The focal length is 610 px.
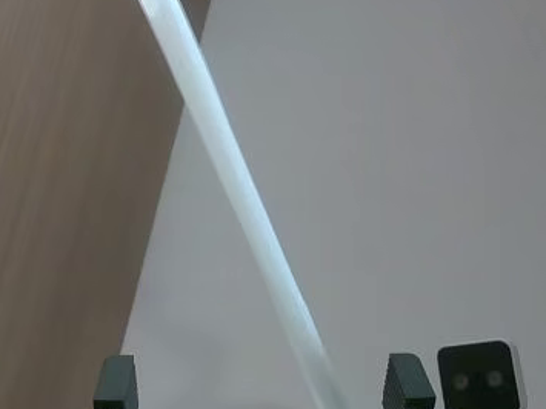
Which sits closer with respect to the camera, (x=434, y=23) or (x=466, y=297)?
(x=466, y=297)

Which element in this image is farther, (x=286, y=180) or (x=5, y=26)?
(x=286, y=180)

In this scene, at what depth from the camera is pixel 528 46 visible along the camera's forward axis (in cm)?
85.1

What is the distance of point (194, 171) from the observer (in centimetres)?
91.0

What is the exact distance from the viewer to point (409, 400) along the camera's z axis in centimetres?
16.1

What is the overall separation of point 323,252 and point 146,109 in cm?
30.7

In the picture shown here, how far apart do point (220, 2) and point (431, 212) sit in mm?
473

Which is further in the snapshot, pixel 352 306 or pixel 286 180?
pixel 286 180

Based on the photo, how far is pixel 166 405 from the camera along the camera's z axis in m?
0.823

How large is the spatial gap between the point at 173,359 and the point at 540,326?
48.3 centimetres

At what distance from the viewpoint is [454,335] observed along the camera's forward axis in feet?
2.509

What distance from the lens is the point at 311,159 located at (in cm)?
87.5

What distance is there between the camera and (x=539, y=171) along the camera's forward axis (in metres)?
0.801

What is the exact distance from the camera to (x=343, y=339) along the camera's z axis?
0.792 meters

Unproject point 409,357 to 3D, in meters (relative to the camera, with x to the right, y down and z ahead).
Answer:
(0.039, 0.044, 0.173)

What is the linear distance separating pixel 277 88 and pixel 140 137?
22.7 centimetres

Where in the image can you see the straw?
(257, 232)

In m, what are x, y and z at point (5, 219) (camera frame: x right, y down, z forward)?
(-0.250, 0.013, 0.551)
